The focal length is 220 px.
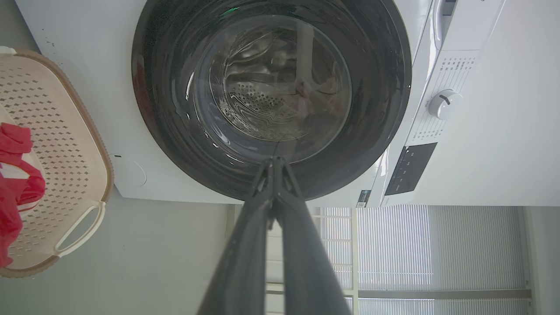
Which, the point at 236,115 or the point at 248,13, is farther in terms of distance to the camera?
the point at 236,115

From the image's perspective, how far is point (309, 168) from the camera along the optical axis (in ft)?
1.632

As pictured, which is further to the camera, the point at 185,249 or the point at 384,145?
the point at 185,249

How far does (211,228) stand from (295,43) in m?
1.357

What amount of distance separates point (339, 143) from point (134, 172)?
529 millimetres

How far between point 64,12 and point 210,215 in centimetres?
126.3

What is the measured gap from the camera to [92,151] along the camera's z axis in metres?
0.425

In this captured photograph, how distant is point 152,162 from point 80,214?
181 millimetres

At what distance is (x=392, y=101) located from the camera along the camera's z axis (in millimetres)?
380

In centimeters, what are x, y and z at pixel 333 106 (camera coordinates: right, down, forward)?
(11.5, -9.5, 44.8)

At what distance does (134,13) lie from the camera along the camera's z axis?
35.4cm

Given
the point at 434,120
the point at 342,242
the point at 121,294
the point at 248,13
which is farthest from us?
the point at 342,242

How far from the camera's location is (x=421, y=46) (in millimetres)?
361

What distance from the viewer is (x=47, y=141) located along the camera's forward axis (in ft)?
1.326

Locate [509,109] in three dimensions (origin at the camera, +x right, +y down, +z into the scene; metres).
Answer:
(0.514, -0.095, 0.450)

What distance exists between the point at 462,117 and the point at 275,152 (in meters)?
0.424

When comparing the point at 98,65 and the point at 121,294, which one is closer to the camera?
the point at 98,65

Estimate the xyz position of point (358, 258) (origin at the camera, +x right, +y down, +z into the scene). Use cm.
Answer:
(69.6, 91.5, 183.5)

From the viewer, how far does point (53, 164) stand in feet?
1.394

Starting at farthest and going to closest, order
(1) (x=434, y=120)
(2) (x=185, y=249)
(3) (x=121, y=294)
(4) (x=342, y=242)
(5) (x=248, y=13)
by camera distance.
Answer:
(4) (x=342, y=242), (2) (x=185, y=249), (3) (x=121, y=294), (1) (x=434, y=120), (5) (x=248, y=13)

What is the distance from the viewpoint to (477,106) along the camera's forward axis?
443mm

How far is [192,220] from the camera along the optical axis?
116.7 cm

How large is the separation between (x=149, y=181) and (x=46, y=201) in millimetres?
210
